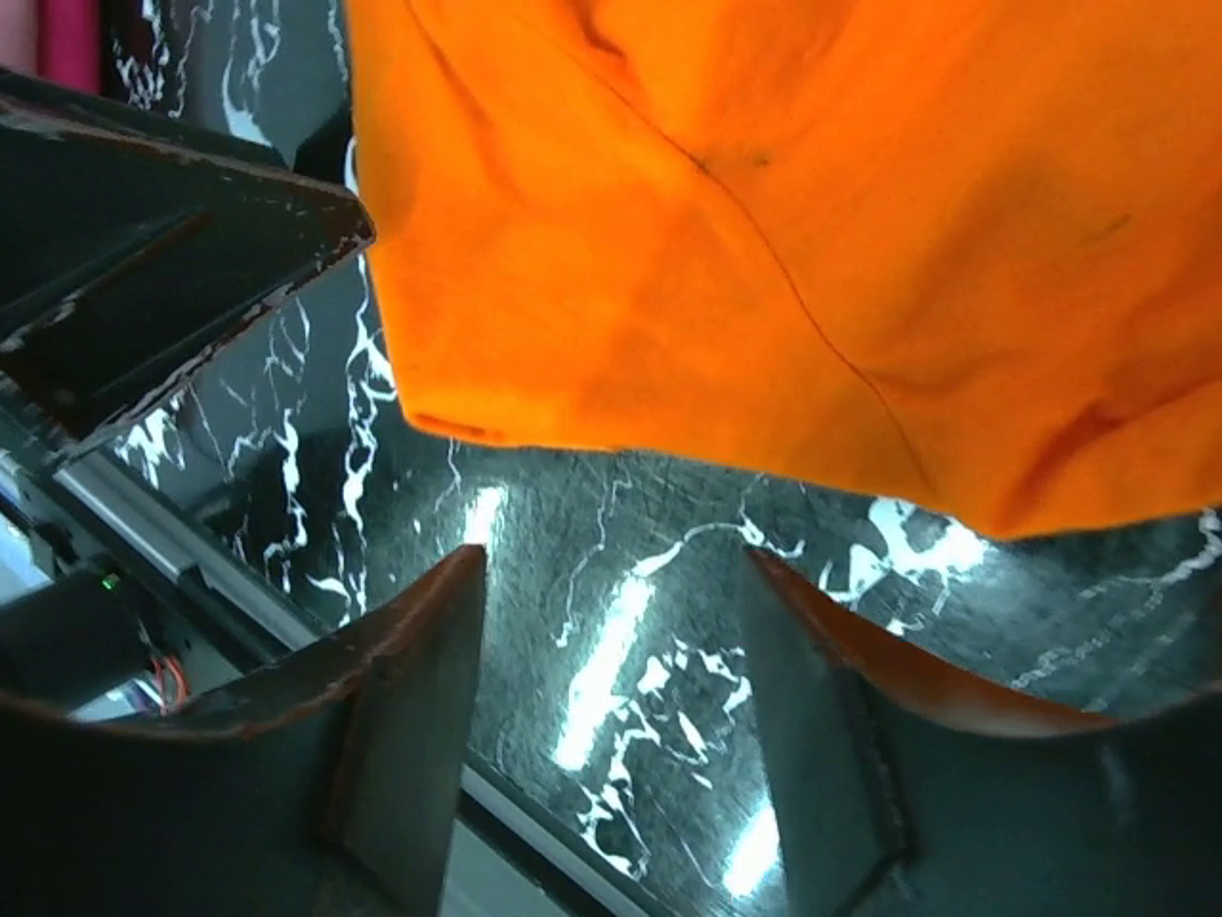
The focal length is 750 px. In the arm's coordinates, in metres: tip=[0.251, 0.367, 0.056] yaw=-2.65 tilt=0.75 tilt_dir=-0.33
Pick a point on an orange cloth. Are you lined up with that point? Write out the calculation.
Orange cloth: at (875, 247)
Where the gripper would land, going straight down: (709, 491)
Gap right in the image ≈ 0.038 m
Gap up in the image ≈ 0.060 m
Image right, in the arm's axes = (cos(yaw), sin(yaw)) = (cos(-2.65), sin(-2.65)) = (-0.882, -0.472)
Image up, in the arm's axes = (-sin(yaw), cos(yaw)) = (0.472, -0.882)
Move = gap right × image right + gap up × image up = 0.038 × (-0.882, -0.472) + 0.060 × (0.472, -0.882) = (-0.005, -0.071) m
New position = tip + move = (0.251, 0.367) + (-0.005, -0.071) = (0.246, 0.296) m
Distance to move = √((-0.005)² + (-0.071)²) = 0.071 m
Lined up (within 0.02 m)? 0.071 ≥ 0.02, so no
